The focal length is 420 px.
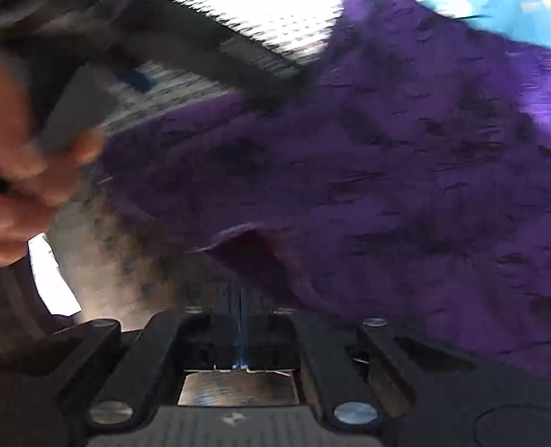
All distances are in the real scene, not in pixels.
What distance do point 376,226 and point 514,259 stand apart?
8.5 cm

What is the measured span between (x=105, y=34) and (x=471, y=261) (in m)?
0.204

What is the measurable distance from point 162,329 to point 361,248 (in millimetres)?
144

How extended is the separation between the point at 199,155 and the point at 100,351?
193 millimetres

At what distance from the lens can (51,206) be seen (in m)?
0.129

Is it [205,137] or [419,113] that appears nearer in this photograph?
[205,137]

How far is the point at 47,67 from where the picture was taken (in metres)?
0.122

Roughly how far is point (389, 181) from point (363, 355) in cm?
19.5

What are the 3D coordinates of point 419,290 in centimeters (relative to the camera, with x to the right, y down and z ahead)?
(7.1, 3.3, 19.6)

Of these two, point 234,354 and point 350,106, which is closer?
point 234,354

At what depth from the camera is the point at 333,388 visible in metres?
0.065

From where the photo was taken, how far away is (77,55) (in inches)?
5.10

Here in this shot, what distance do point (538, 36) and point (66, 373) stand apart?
0.607 metres

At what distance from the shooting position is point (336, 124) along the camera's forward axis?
292 mm

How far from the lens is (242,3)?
0.600 metres

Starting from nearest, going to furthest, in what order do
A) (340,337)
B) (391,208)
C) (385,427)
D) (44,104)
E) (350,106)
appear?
(385,427) < (340,337) < (44,104) < (391,208) < (350,106)

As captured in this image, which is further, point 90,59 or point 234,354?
point 90,59

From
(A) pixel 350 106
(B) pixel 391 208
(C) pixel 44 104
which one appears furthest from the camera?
(A) pixel 350 106

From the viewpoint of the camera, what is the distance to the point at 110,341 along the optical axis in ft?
0.260

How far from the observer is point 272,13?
1.861 ft

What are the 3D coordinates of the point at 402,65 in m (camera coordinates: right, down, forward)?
(0.109, -0.129, 0.319)

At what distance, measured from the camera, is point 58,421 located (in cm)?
5.0

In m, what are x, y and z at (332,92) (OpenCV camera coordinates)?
(0.042, -0.093, 0.287)
